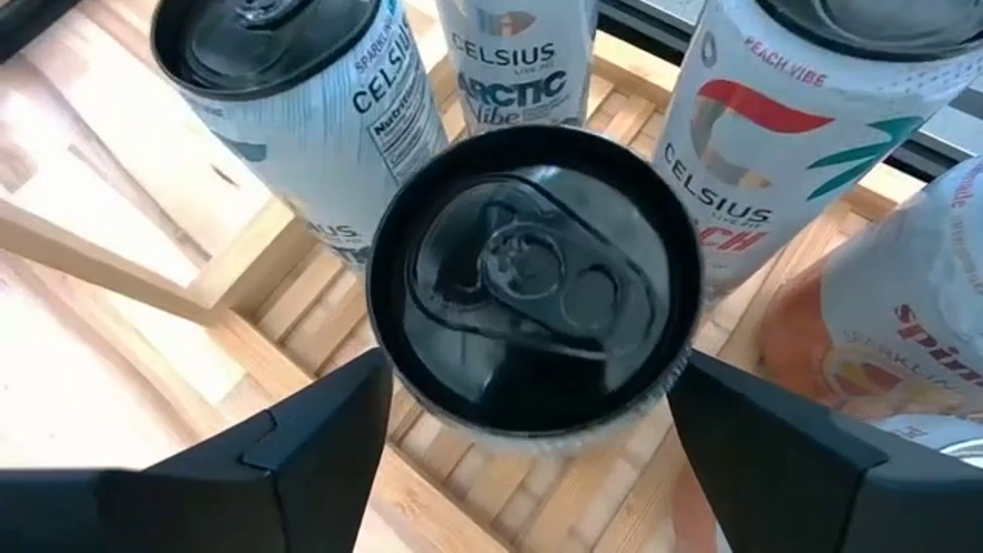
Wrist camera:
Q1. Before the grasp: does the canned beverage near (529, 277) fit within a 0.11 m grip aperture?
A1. Yes.

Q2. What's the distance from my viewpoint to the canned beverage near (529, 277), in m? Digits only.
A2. 0.084

